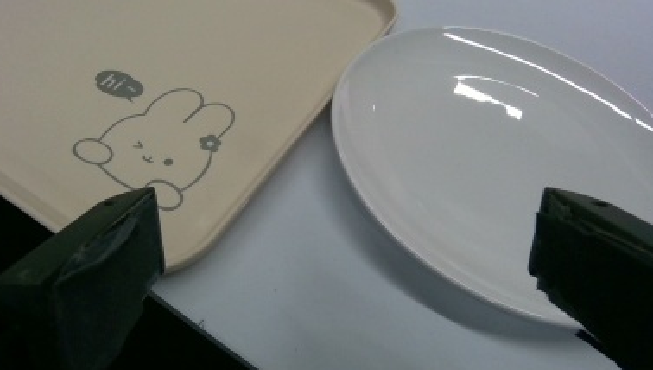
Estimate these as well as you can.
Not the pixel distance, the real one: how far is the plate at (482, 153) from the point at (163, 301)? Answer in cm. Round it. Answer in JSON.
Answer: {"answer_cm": 19}
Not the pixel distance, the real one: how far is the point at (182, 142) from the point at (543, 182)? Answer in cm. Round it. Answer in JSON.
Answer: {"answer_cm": 20}
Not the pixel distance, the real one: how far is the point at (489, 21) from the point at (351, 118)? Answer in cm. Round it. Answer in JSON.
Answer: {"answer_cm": 18}
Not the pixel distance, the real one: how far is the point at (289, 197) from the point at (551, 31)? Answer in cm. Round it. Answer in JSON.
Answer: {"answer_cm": 27}
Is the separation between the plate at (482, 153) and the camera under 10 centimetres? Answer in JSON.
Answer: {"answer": false}
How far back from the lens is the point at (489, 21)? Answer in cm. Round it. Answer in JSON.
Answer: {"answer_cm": 31}
